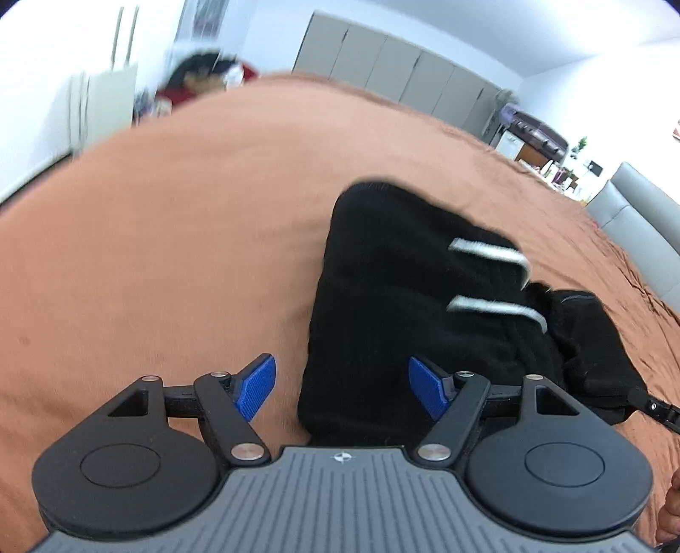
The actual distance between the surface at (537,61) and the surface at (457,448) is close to 4.246 m.
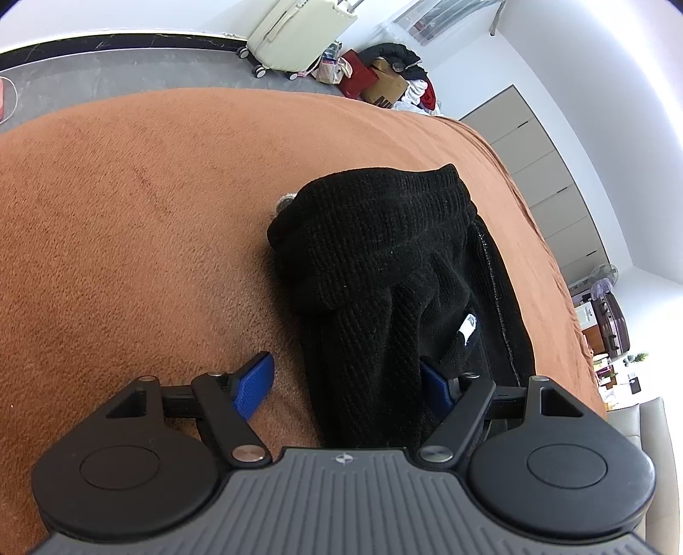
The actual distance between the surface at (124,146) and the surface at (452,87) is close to 4.004 m.
